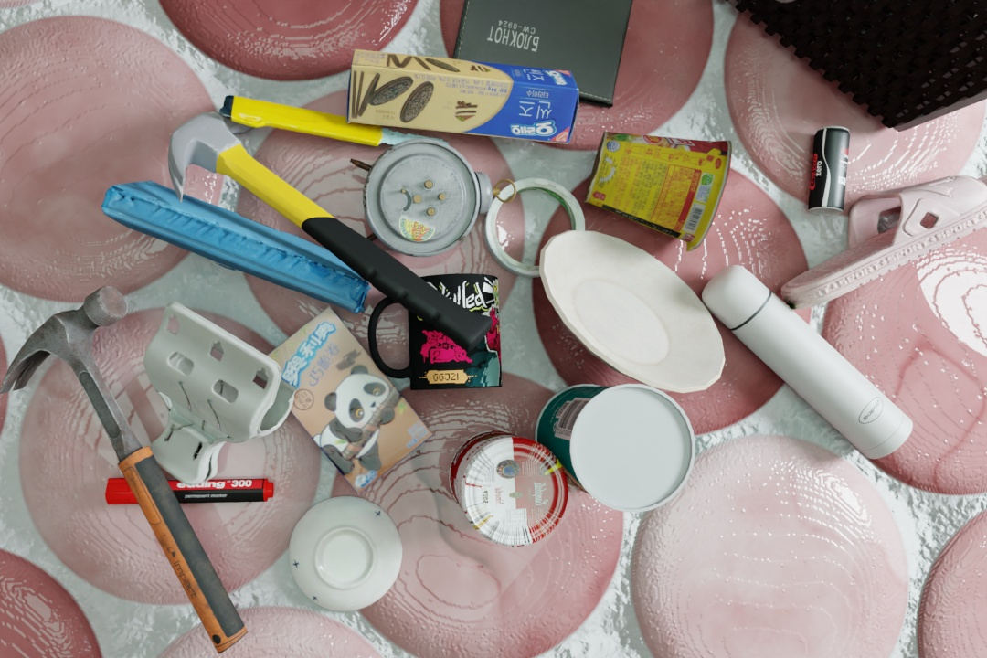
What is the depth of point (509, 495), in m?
0.684
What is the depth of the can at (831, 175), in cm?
81.2
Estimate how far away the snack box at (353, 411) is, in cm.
76.2
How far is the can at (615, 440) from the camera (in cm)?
72.2
